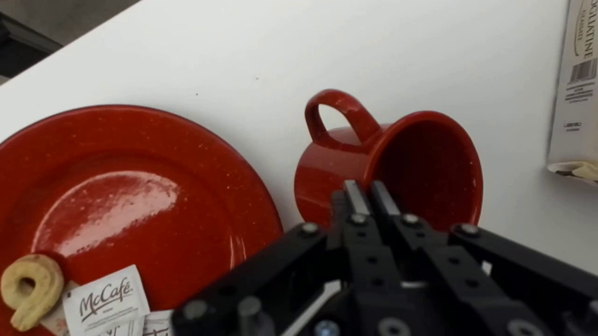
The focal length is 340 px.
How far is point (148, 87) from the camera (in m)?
0.282
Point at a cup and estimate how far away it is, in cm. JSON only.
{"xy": [327, 163], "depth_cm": 20.7}
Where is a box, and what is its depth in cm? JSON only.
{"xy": [577, 102], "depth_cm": 29.5}
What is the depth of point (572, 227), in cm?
33.2
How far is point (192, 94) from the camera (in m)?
0.286
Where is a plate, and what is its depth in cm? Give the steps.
Position in the image: (154, 200)
Endpoints: (120, 269), (161, 110)
Apparent size = sqrt((161 - 120)^2 + (269 - 110)^2) = 164 px
Physical size: about 13.6 cm
Distance from the camera = focal length * physical size / apparent size = 340 * 13.6 / 164 = 28.2 cm
